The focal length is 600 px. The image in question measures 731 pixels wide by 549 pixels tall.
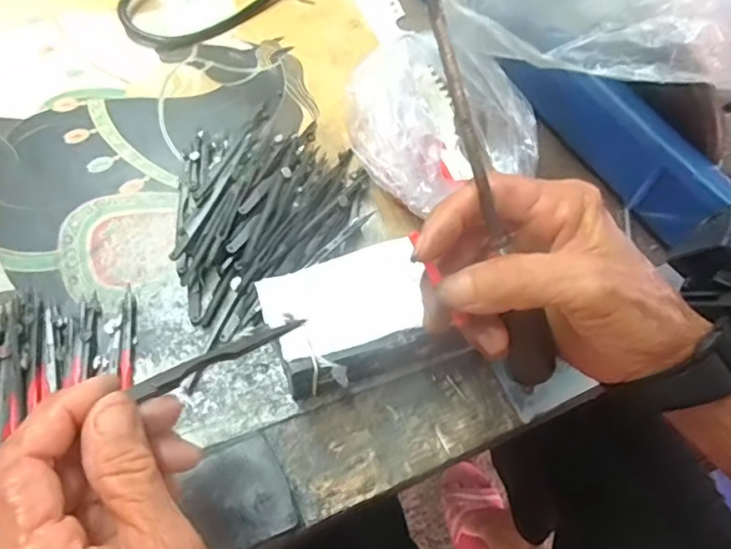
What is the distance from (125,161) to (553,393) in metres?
0.33

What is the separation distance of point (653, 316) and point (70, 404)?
0.21 metres

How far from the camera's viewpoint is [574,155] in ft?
1.48

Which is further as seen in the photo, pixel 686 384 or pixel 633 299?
pixel 686 384

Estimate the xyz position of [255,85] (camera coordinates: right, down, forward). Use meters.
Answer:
(-0.085, -0.144, 0.467)

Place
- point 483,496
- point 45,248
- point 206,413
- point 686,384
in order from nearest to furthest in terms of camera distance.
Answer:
1. point 686,384
2. point 206,413
3. point 45,248
4. point 483,496

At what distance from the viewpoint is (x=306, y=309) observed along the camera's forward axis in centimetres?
33.4

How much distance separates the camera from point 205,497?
0.31m

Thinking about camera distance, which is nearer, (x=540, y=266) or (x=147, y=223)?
(x=540, y=266)

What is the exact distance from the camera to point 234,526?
304mm

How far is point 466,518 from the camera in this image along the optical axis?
2.860ft

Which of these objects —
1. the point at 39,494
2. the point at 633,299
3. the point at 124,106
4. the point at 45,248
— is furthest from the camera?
the point at 124,106

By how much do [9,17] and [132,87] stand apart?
12.4 centimetres

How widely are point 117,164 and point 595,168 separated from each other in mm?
343

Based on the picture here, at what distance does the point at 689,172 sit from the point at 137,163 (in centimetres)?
35.9

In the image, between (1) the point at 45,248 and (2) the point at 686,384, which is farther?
(1) the point at 45,248

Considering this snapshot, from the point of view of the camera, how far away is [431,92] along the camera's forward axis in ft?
1.43

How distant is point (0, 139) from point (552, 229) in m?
0.39

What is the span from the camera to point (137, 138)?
442mm

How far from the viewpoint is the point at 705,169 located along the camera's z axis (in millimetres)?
351

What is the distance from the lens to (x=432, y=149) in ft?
1.29

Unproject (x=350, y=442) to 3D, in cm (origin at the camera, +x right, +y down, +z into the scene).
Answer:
(-0.9, 9.9, 34.3)

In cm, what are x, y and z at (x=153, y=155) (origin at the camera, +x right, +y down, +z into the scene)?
(-15.4, -8.5, 43.4)
